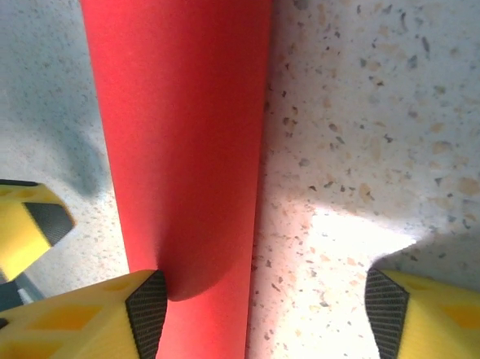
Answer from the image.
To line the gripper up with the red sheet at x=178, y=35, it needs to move 1.9 centimeters to the left.
